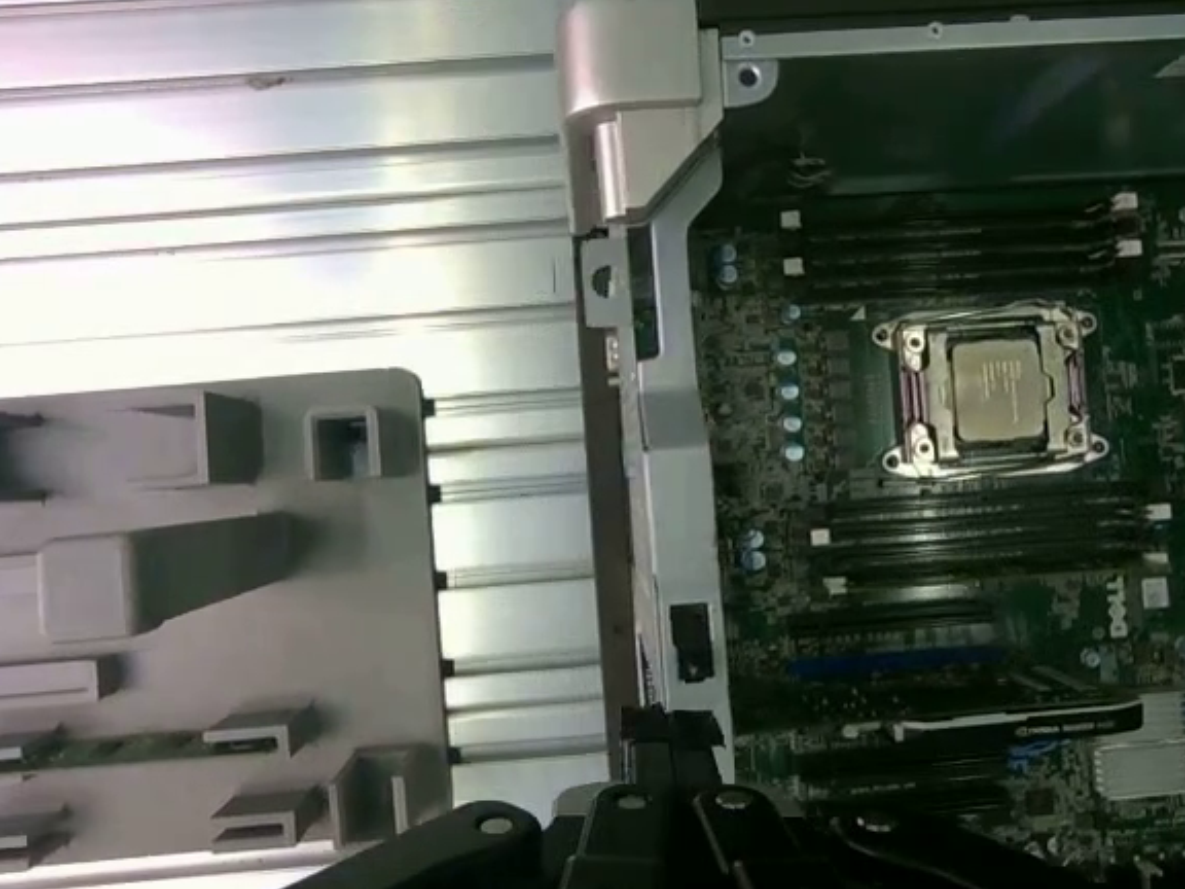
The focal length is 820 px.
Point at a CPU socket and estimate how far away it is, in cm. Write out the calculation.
Location: (992, 379)
Edge pixels: (900, 398), (1085, 384)
Size in the image = √((1085 − 900)² + (398 − 384)²) = 186 px
Physical size ≈ 8.3 cm
Distance = focal length × physical size ÷ size in the image = 820 × 8.3 ÷ 186 = 36.6 cm
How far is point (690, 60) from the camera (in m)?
0.21
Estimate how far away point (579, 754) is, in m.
0.37
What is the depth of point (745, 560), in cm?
35.3
